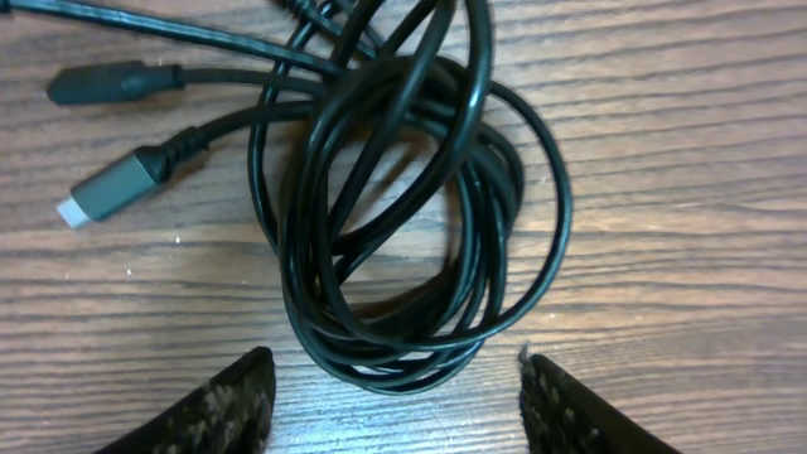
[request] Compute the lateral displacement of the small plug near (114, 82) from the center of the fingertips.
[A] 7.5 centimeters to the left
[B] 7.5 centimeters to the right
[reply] [A]
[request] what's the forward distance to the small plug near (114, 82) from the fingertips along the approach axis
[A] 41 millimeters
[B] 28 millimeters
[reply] [A]
